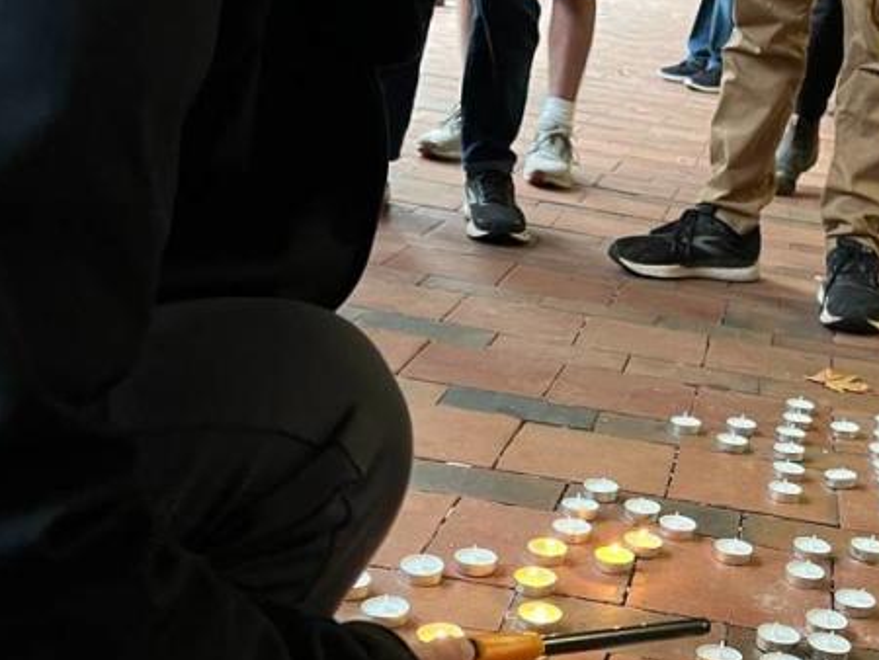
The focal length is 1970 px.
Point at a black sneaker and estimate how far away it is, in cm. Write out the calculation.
Position in the image: (690, 250)
Endpoints: (608, 250), (756, 248)
Size in pixels = sqrt((756 - 608)^2 + (250 - 248)^2) = 148 px
Physical size ≈ 25.1 cm
Depth = focal length * physical size / size in pixels = 1970 * 25.1 / 148 = 334.1 cm
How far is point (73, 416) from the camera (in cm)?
134.2
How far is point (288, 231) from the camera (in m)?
1.562
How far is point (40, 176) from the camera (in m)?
1.315
